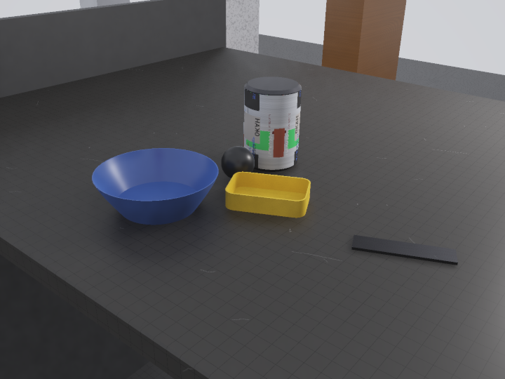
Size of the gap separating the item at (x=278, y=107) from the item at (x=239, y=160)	1 cm
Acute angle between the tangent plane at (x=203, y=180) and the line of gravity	32°
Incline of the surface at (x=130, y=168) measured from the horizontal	59°
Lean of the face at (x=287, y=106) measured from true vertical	0°
